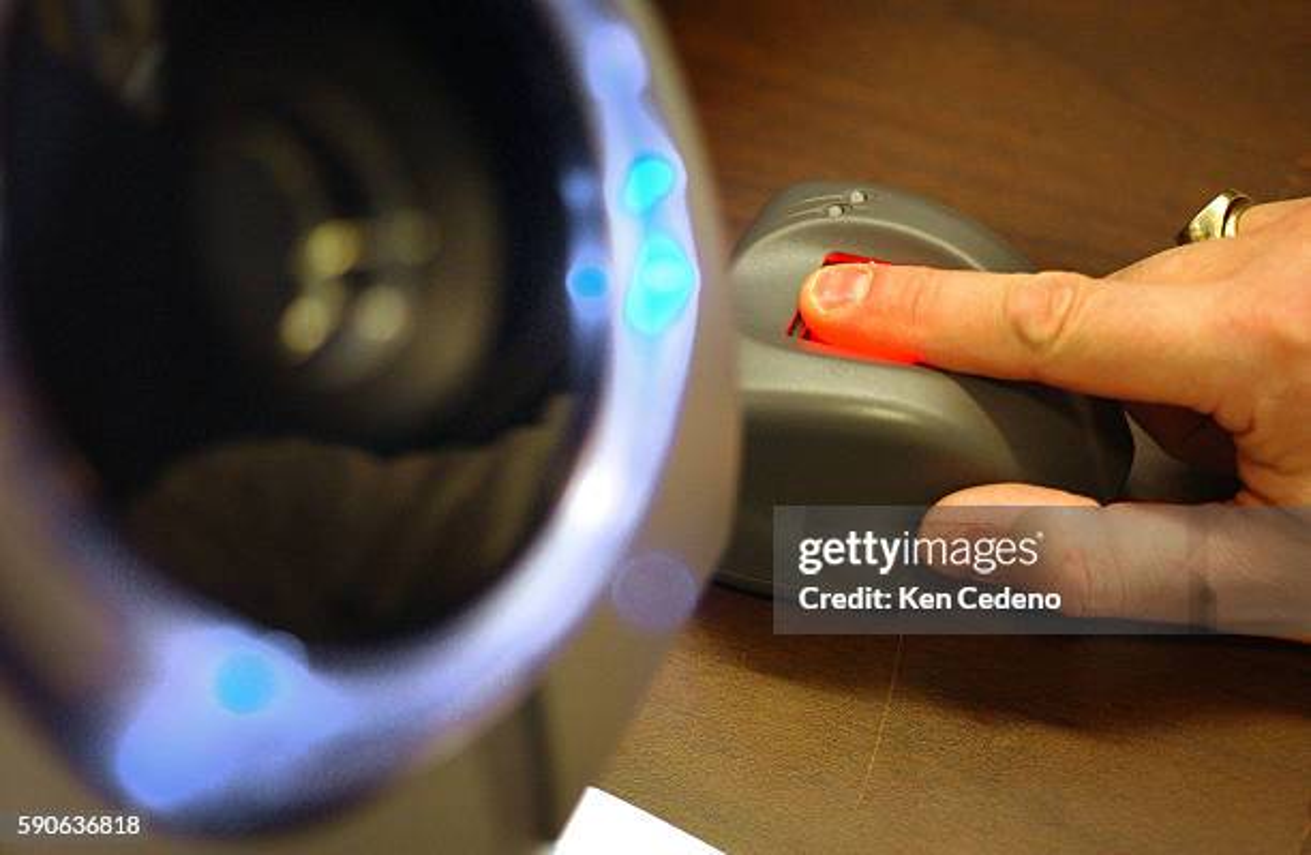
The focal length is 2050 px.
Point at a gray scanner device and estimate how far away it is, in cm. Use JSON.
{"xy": [883, 401], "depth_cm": 36.8}
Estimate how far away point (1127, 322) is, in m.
0.38
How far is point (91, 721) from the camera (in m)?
0.28
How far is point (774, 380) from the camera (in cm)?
36.9
